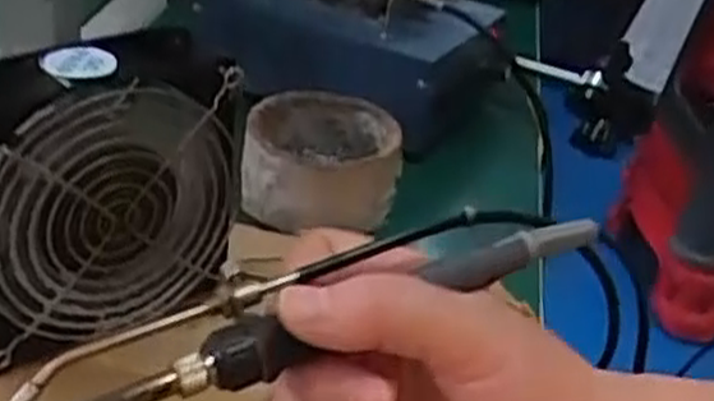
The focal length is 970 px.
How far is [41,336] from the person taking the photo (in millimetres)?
400

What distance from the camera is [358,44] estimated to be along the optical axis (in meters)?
0.642

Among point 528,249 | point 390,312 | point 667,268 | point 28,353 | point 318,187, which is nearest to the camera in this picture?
point 390,312

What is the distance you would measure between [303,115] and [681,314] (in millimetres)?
1223

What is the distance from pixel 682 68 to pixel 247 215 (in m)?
1.061

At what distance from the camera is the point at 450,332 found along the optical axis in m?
0.299

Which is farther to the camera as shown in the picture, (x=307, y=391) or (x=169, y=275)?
(x=169, y=275)

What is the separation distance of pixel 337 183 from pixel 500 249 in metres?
0.181

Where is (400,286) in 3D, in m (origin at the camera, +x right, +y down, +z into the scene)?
(0.013, 0.027, 0.302)

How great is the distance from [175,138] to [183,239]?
50mm

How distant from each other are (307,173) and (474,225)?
18.6cm

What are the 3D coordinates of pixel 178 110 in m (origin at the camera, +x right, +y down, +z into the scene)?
(-0.073, -0.037, 0.393)

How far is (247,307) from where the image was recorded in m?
0.311

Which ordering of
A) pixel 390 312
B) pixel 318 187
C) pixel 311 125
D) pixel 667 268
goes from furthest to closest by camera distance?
1. pixel 667 268
2. pixel 311 125
3. pixel 318 187
4. pixel 390 312

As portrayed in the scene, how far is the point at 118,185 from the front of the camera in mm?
389

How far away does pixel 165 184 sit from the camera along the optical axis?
405 mm

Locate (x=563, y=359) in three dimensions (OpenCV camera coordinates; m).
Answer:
(0.069, 0.053, 0.326)

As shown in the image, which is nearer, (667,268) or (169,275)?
(169,275)

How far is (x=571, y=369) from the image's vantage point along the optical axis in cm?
32.4

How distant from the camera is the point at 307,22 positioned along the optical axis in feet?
2.170

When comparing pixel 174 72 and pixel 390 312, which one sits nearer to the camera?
pixel 390 312

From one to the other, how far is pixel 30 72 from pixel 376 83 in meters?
0.316

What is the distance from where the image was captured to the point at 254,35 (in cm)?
70.6
